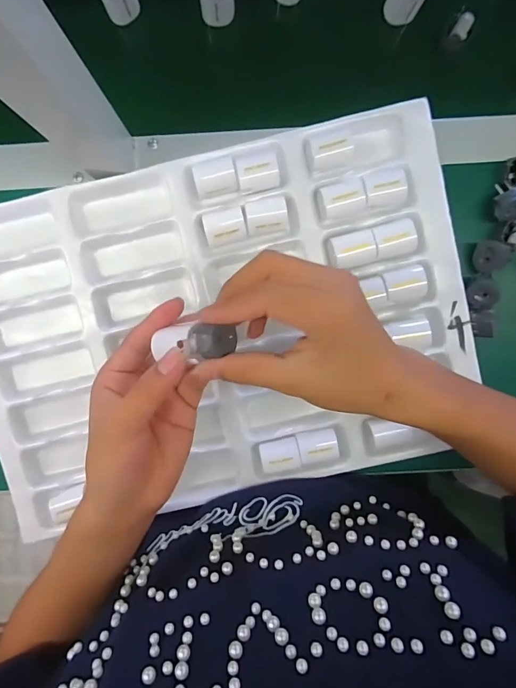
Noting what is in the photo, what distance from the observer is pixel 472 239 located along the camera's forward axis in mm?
396

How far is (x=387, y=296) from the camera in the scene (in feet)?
1.20

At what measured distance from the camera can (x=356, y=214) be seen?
0.36m

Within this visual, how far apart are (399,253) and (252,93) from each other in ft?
0.95

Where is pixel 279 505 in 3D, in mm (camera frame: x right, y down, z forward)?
(18, 143, 362)

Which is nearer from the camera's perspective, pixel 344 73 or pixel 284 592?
pixel 284 592

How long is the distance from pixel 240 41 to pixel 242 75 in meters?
0.03

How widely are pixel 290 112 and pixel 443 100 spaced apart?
172 millimetres

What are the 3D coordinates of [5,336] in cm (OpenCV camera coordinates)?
(-24.8, -0.8, 38.1)

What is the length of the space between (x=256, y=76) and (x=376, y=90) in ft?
0.47

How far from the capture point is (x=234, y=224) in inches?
13.89

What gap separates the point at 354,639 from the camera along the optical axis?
21.6cm

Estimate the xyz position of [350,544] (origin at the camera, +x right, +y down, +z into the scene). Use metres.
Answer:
(0.065, 0.143, 0.295)

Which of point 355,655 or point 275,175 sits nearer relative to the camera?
point 355,655

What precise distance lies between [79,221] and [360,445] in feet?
1.11

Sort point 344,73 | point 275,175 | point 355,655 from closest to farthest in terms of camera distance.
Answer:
point 355,655, point 275,175, point 344,73

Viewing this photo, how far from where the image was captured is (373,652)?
211 millimetres

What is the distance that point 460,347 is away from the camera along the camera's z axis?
38.1 cm

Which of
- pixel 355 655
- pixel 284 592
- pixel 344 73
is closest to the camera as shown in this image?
pixel 355 655

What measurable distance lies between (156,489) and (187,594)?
72 mm

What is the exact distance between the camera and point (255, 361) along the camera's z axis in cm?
25.2

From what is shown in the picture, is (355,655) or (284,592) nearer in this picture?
(355,655)

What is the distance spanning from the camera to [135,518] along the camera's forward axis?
0.29 metres
